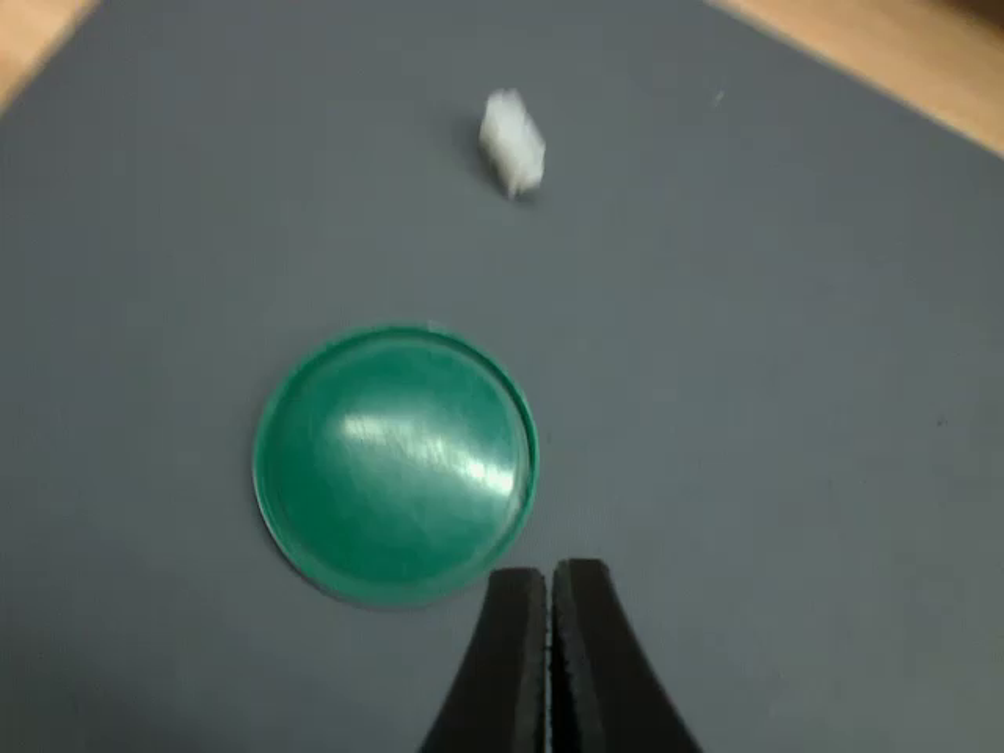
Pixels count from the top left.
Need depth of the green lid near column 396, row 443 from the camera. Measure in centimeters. 30.2 cm
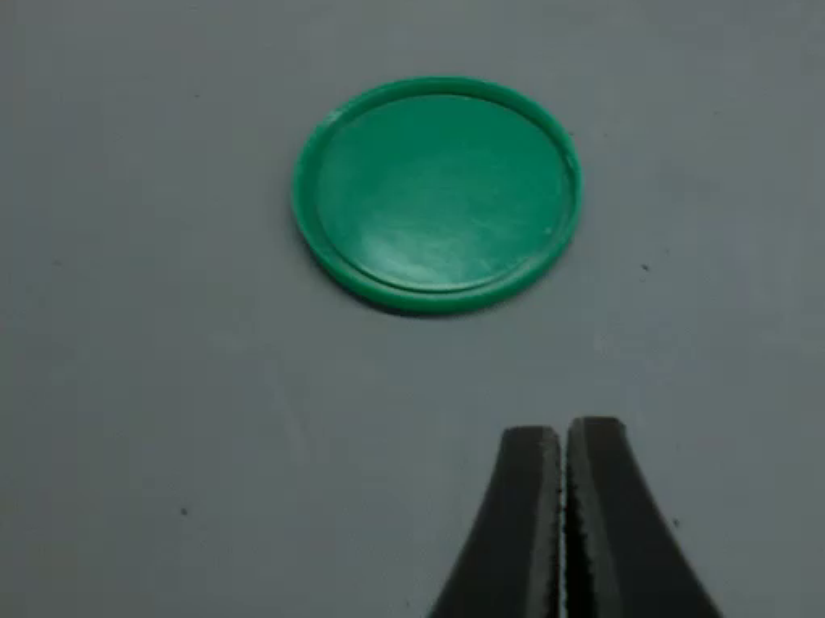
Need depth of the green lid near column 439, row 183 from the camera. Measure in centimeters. 30.3 cm
